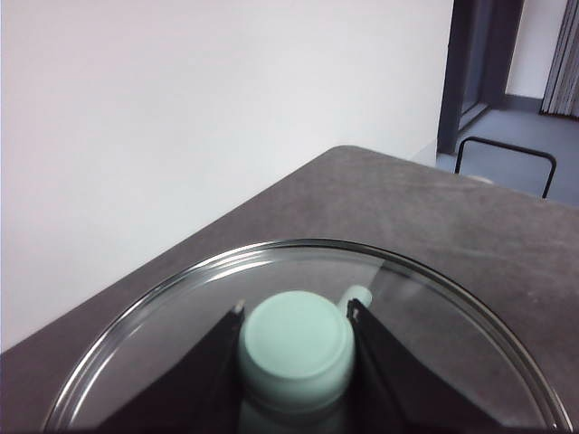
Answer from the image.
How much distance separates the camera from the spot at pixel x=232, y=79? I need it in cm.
70.1 cm.
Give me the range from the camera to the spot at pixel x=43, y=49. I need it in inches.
18.7 in.
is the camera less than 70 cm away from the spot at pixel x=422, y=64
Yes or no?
No.
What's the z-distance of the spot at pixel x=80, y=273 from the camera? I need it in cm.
61.2 cm.
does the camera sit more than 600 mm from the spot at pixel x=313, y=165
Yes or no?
Yes.
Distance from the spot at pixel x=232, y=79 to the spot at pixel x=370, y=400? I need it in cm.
68.0 cm.
